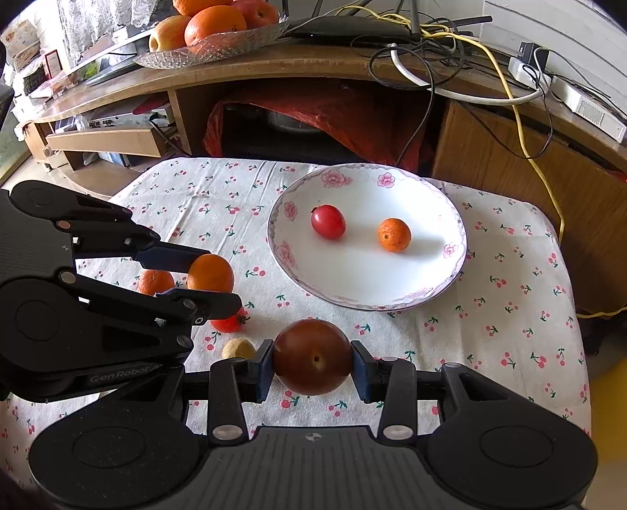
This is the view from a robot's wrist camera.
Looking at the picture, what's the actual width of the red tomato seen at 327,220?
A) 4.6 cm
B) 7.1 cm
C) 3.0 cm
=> C
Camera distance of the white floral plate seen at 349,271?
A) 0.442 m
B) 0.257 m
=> B
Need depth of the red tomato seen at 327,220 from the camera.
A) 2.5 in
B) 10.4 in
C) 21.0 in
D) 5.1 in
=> B
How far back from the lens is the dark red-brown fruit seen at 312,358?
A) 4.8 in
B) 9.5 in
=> A
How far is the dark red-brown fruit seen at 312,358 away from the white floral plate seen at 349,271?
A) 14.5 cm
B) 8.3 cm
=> A
